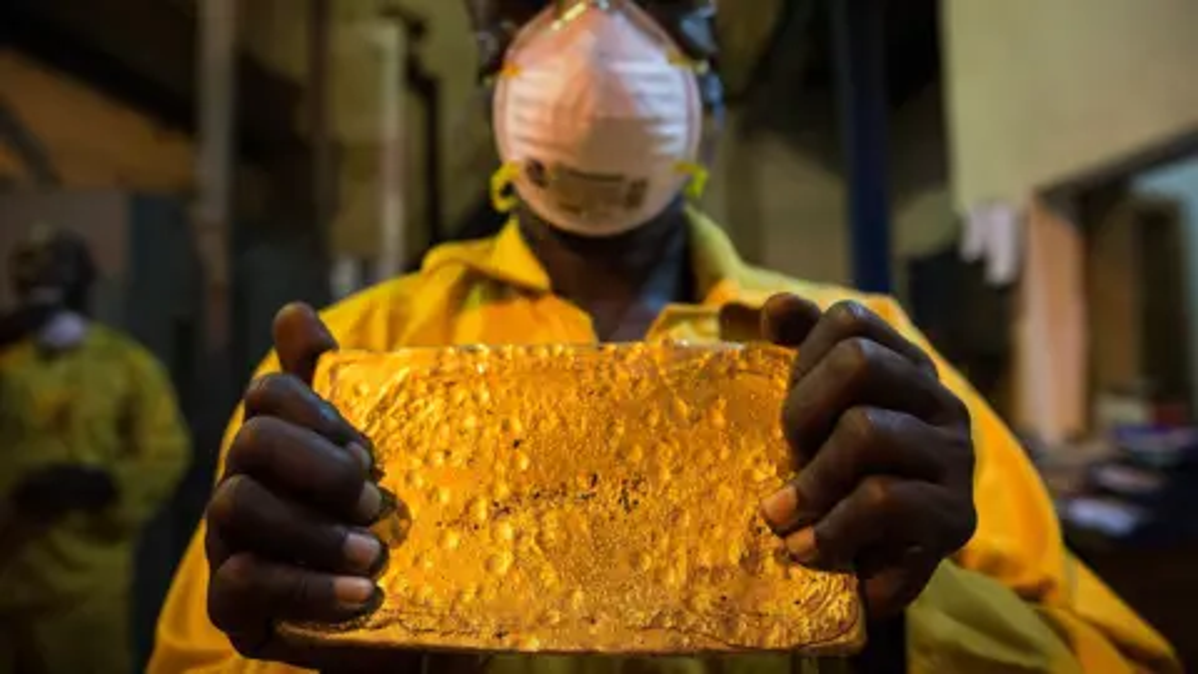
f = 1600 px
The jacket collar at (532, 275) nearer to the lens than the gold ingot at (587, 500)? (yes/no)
No

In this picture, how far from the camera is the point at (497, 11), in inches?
Approximately 33.3 in.

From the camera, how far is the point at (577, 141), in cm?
81.2 cm or so.

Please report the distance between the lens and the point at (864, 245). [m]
0.885 m or so.

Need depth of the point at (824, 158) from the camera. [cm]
Somewhere near 89.6 cm.

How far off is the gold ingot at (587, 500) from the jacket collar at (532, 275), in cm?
They're about 20.8 cm apart.

